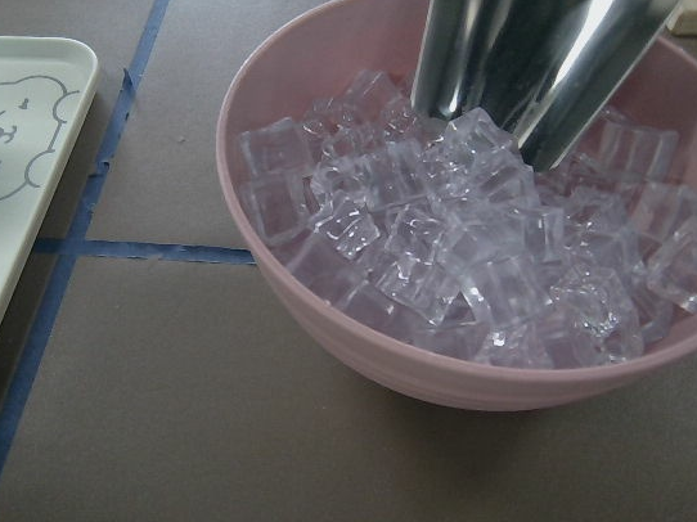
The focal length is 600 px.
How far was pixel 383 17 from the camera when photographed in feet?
0.888

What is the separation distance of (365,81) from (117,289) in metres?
0.156

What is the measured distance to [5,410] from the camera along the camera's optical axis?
0.253 metres

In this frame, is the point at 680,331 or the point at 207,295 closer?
the point at 680,331

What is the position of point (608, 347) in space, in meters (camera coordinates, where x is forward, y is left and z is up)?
(0.211, -0.091, -0.030)

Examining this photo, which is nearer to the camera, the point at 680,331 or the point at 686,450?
the point at 680,331

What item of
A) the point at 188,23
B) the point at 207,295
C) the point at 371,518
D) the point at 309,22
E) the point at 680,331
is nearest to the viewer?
the point at 680,331

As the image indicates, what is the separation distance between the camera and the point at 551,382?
0.550 ft

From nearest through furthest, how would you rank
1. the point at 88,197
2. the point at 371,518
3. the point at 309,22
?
1. the point at 371,518
2. the point at 309,22
3. the point at 88,197

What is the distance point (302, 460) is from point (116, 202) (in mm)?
173

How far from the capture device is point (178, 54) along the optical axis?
39.3 cm

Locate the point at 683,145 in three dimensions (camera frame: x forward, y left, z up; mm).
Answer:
(254, -140, 48)

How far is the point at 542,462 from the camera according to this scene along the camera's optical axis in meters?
0.249

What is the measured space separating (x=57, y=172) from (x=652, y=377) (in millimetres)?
313

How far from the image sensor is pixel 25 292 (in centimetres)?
28.7

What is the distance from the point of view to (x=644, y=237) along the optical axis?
0.238m

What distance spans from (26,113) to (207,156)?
117 millimetres

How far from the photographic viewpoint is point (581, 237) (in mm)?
239

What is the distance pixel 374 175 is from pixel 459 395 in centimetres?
10.4

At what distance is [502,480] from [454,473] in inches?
0.76

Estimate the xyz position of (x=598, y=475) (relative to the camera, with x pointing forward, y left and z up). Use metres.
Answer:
(0.246, -0.103, -0.088)

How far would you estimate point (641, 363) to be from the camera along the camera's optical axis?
168 mm
